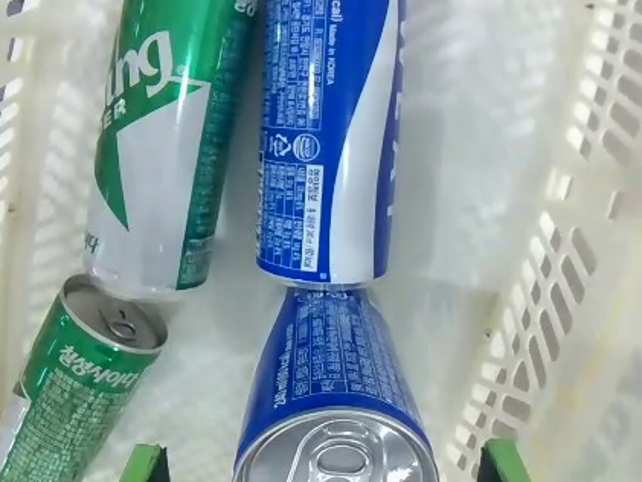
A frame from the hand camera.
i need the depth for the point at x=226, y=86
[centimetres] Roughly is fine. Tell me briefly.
Around 19 cm.

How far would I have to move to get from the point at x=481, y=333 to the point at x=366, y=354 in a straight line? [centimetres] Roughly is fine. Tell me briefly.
Roughly 12 cm in a straight line.

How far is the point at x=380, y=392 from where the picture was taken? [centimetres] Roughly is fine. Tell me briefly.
The point at x=380, y=392 sits about 14 cm away.

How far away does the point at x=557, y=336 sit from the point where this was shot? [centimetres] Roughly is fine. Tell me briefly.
Its depth is about 19 cm.

